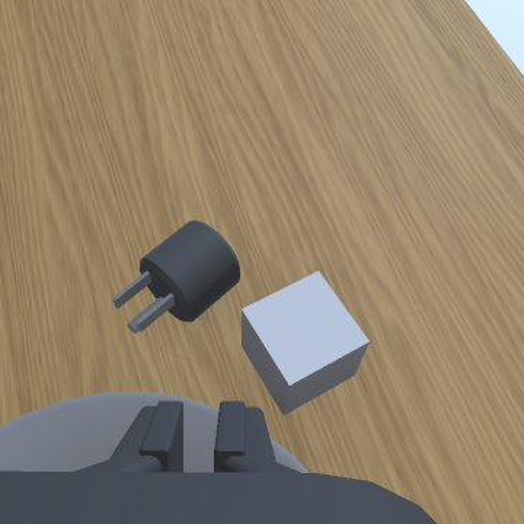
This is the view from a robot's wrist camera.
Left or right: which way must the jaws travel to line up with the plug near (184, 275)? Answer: left
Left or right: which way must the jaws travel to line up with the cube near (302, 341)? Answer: right
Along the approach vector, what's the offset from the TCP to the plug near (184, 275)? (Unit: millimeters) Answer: 69 mm
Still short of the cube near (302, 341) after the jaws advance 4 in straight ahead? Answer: no
